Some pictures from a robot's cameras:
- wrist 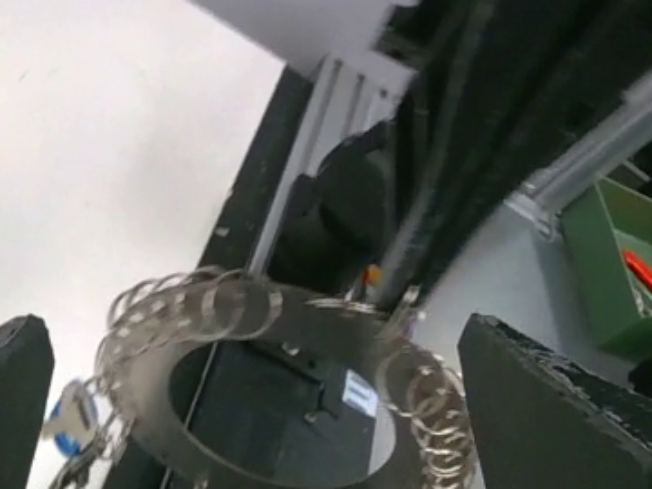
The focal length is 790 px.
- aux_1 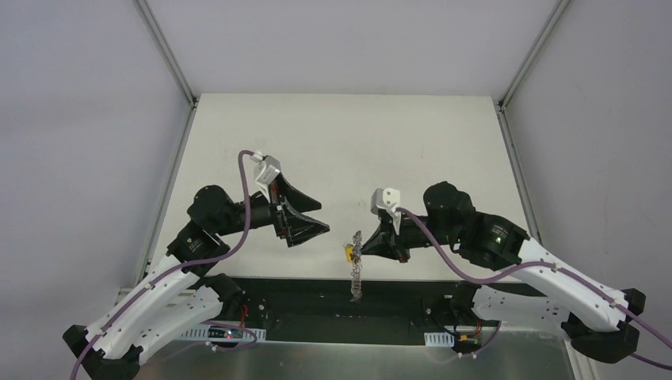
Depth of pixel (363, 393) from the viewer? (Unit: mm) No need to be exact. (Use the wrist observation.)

roughly 587 mm

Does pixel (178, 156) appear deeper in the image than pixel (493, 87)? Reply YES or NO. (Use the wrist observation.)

YES

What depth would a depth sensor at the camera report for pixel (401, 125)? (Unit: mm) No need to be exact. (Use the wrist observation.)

roughly 272 mm

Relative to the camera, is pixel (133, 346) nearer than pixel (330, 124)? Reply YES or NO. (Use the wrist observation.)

YES

